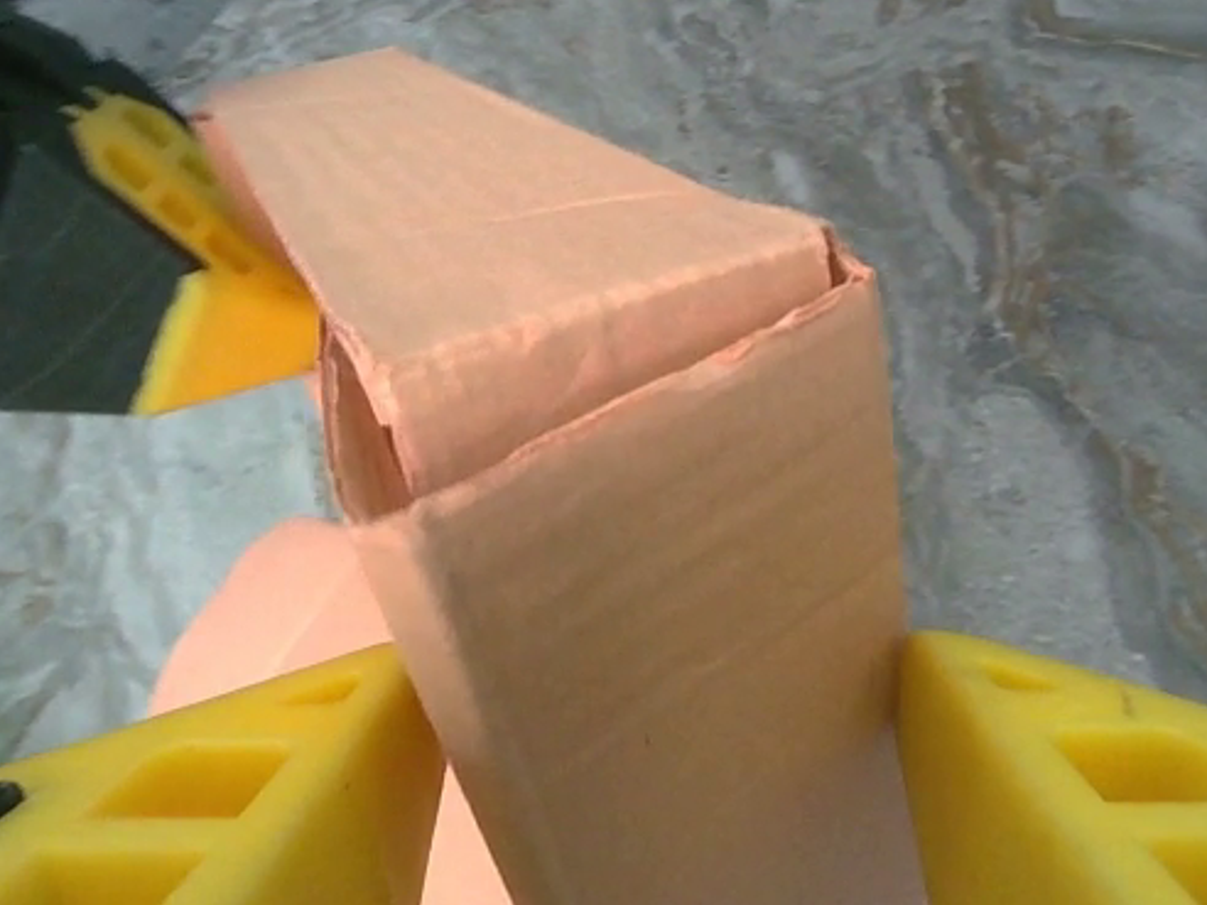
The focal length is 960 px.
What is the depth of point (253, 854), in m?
0.057
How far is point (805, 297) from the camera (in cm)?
7.7
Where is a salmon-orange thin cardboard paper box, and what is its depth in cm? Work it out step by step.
Pixel: (604, 371)
Edges: (366, 573), (884, 382)
Size in the image = √((884 − 366)² + (573 − 382)²) = 552 px
Real size ≈ 4.4 cm
Depth = focal length × real size ÷ size in the image = 960 × 4.4 ÷ 552 = 7.7 cm
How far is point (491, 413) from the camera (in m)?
0.065
